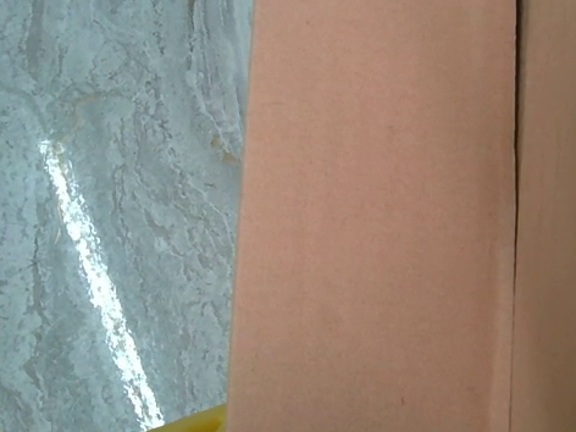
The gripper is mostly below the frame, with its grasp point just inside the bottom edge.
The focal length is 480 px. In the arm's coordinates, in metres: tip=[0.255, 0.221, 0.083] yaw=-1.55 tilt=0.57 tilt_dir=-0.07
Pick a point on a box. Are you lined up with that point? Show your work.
Box: pixel (380, 254)
Going straight down, the gripper lands at: (362, 422)
Gap right in the image ≈ 0.001 m
Gap up in the image ≈ 0.029 m
Image right, in the arm's axes = (cos(yaw), sin(yaw)) = (cos(-1.55), sin(-1.55)) = (0.021, -1.000)
Image up, in the arm's axes = (-sin(yaw), cos(yaw)) = (1.000, 0.021)
Move = gap right * image right + gap up * image up = 0.001 * (0.021, -1.000) + 0.029 * (1.000, 0.021) = (0.029, 0.000) m
Goal = tip + move = (0.255, 0.221) + (0.029, 0.000) = (0.284, 0.221) m
Distance to move = sqrt(0.029^2 + 0.000^2) = 0.029 m
Lined up (within 0.02 m)? 0.029 >= 0.02, so no
